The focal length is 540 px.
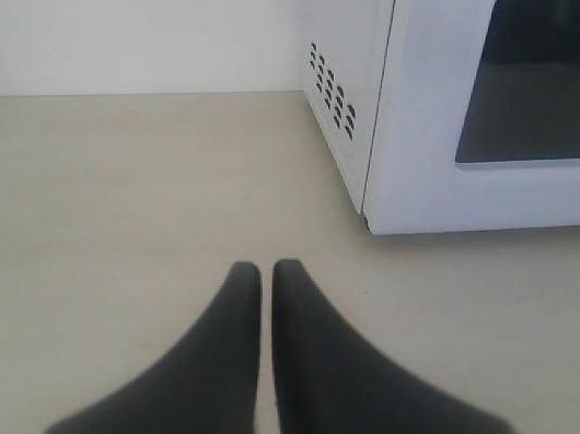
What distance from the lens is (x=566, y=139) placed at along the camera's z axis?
0.383 m

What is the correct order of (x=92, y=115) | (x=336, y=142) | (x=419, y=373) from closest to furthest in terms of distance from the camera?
(x=419, y=373) < (x=336, y=142) < (x=92, y=115)

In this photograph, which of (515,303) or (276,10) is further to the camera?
(276,10)

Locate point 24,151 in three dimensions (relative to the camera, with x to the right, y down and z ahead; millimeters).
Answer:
(-243, -60, 484)

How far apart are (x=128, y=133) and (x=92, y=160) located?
0.057m

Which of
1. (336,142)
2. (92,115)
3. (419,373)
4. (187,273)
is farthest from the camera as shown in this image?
(92,115)

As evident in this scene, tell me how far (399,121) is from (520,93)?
7.9 cm

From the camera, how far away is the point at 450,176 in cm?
38.6

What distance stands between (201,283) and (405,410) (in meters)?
0.315

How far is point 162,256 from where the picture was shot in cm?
38.8

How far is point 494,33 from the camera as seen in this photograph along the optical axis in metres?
0.327

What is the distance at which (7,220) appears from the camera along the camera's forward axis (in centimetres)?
40.5

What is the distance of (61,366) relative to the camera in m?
0.308

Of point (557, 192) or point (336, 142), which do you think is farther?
point (336, 142)

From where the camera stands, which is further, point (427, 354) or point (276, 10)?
point (276, 10)

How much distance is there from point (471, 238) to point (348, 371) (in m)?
0.379

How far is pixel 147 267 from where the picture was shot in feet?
1.237

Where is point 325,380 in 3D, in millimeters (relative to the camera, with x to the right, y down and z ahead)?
(5, 21, 72)

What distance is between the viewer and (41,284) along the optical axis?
0.355 metres

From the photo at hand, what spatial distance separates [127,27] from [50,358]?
37.3 centimetres

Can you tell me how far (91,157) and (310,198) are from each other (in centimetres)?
20.4

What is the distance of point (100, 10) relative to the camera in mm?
538

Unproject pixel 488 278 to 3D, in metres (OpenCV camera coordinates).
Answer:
(0.140, 0.043, 0.396)
